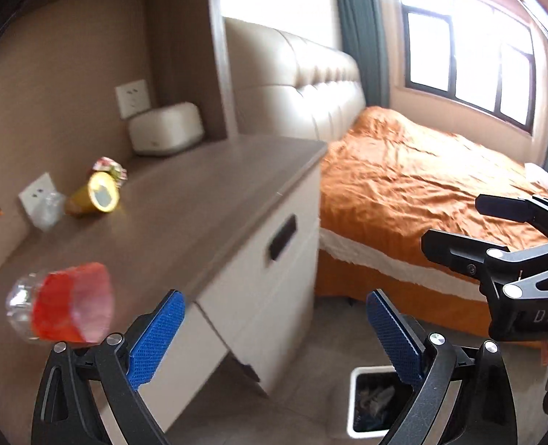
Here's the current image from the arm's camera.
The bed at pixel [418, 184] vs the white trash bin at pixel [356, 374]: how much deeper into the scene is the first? 29.3cm
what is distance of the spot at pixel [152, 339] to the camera 7.2cm
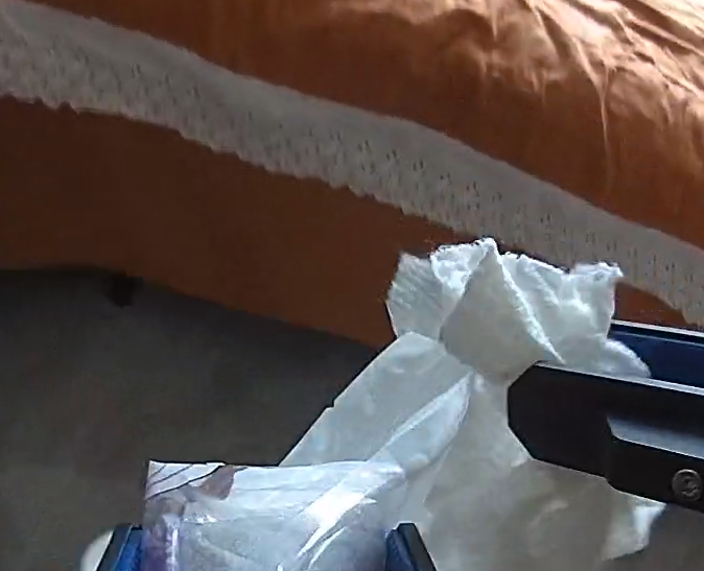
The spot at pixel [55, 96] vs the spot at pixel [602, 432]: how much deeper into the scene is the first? 36.6cm
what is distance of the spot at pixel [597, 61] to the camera 51.0cm
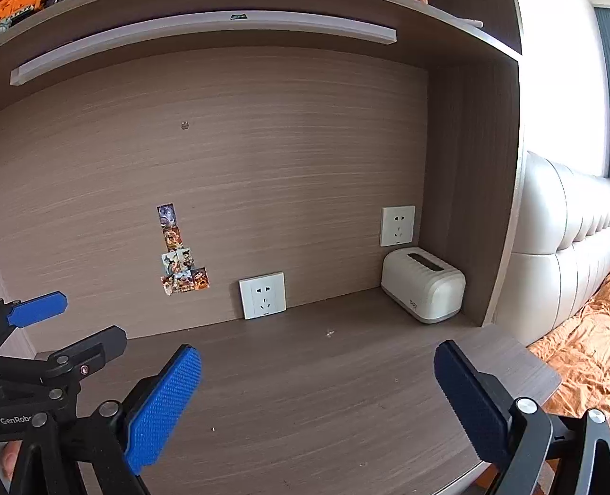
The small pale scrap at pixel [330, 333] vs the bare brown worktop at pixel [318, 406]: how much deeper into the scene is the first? 15.0cm
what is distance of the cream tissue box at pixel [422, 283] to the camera 49.2cm
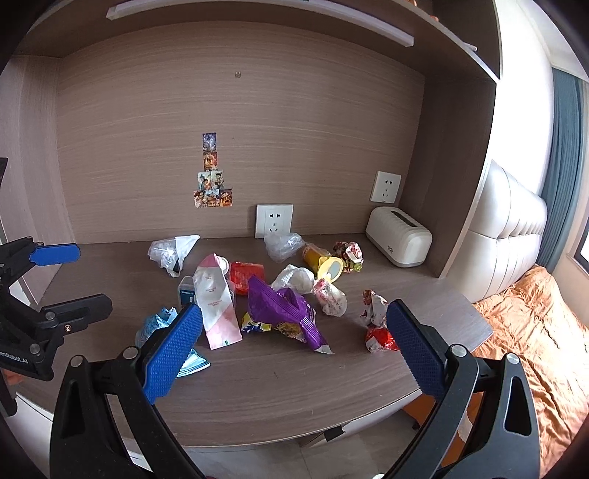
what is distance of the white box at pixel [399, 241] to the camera 48.1cm
